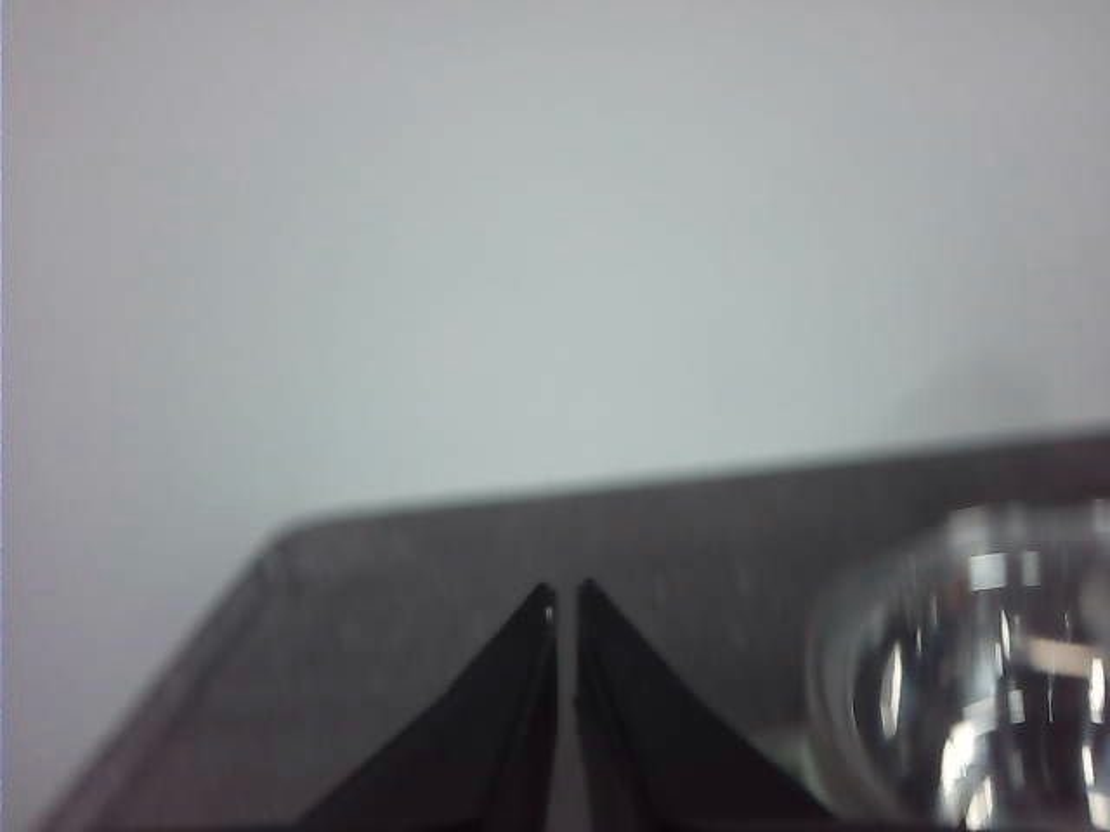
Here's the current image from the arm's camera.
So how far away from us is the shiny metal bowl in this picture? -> About 35.6 cm.
